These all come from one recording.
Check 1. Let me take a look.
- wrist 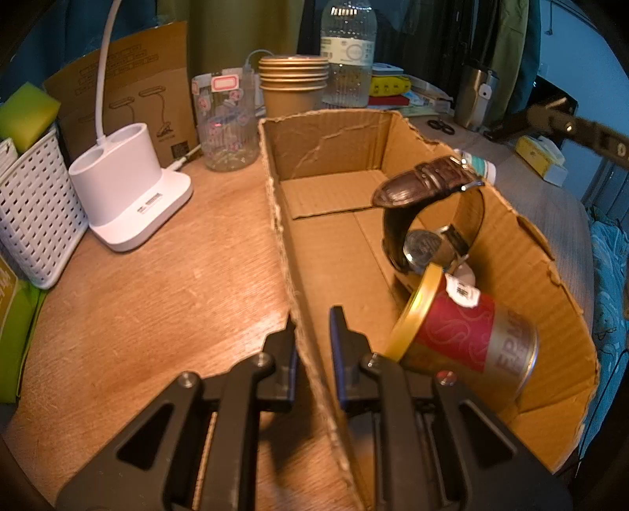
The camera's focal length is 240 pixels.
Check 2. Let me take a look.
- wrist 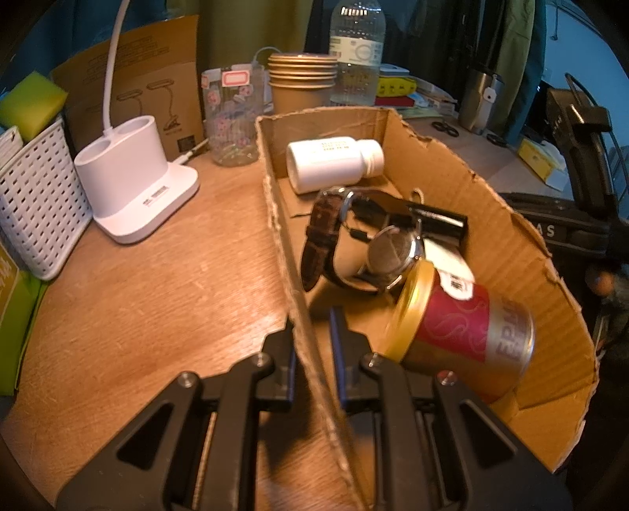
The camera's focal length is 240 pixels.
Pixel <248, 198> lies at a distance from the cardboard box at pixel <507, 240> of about 19.5 cm.
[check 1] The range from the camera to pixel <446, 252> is 12.7 cm.
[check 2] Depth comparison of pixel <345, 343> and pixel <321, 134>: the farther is pixel <321, 134>.
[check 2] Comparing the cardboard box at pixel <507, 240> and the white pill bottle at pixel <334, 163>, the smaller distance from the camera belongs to the cardboard box.
